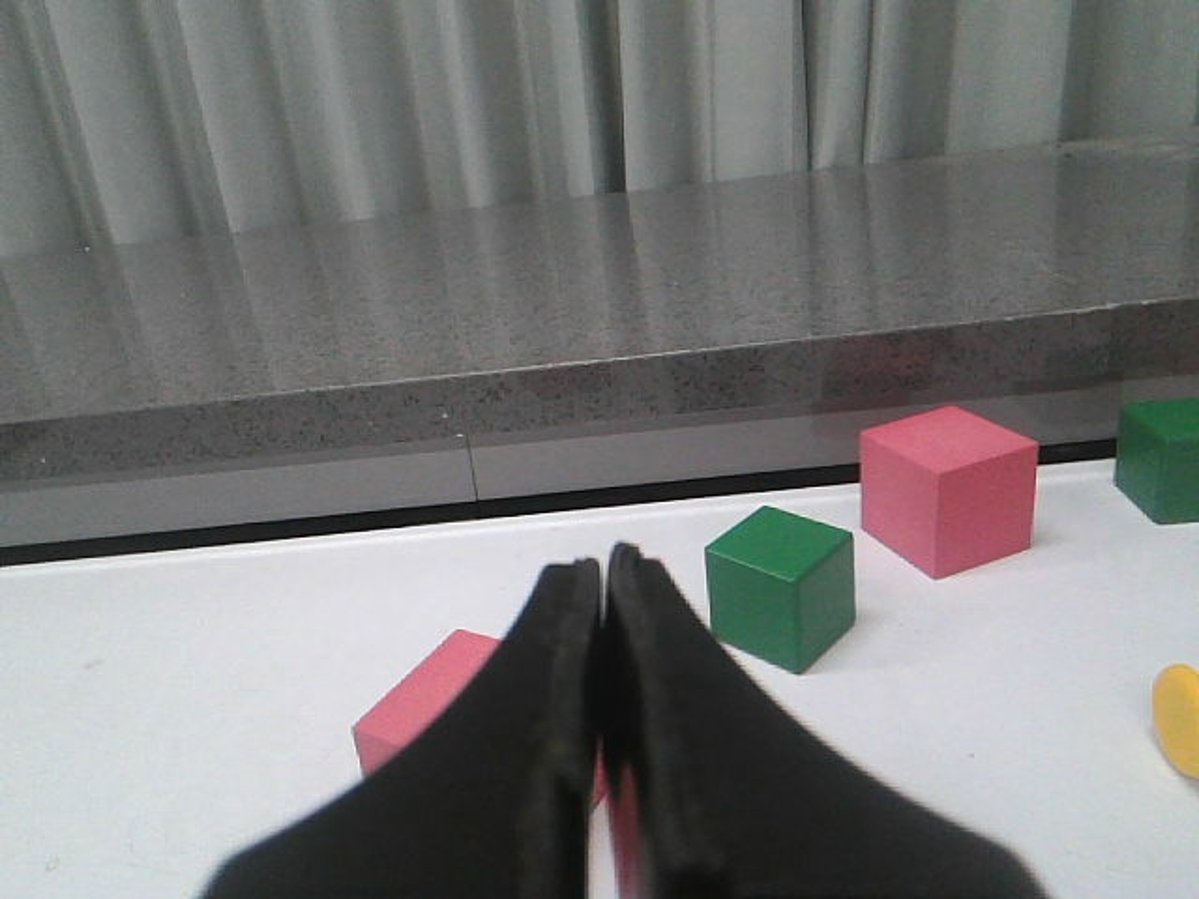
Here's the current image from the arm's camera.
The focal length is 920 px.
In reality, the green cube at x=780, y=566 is 7.3 cm wide.
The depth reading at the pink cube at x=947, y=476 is 44.0 cm.
